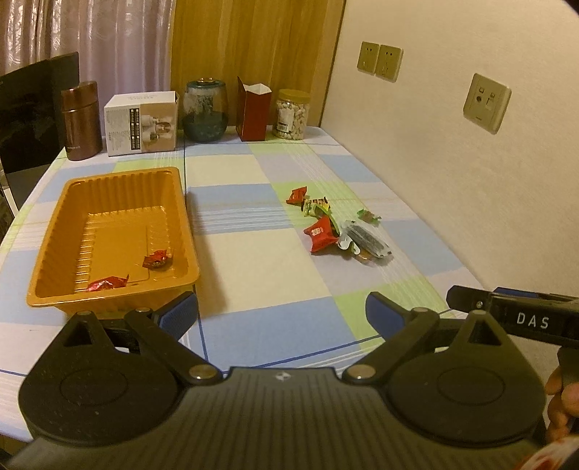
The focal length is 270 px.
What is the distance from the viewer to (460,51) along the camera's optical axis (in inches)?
13.81

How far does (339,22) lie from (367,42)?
17.1 cm

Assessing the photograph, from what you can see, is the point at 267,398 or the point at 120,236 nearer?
the point at 267,398

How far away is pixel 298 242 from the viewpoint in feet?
1.423

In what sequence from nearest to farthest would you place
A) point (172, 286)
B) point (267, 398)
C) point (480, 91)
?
point (267, 398)
point (172, 286)
point (480, 91)

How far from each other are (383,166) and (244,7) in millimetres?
599

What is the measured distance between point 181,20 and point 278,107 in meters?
0.395

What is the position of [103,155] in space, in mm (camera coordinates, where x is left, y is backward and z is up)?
(467, -580, 193)

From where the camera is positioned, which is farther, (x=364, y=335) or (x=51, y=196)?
(x=51, y=196)

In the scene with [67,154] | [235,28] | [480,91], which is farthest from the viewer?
[235,28]

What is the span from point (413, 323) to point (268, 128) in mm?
828

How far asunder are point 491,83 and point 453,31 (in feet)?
0.478

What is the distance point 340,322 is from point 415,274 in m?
0.174

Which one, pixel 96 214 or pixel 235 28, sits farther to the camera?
pixel 235 28

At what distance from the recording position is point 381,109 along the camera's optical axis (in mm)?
615

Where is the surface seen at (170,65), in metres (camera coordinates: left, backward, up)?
(0.314, -0.619, 0.461)

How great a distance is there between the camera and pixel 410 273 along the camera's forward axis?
407 mm

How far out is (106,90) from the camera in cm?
119.7

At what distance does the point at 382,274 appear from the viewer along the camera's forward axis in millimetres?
398

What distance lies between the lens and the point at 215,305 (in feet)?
1.047

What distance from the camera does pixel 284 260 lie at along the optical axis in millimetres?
398

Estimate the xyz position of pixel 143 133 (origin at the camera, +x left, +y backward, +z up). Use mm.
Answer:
(341, -576, 234)

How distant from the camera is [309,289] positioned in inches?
14.19
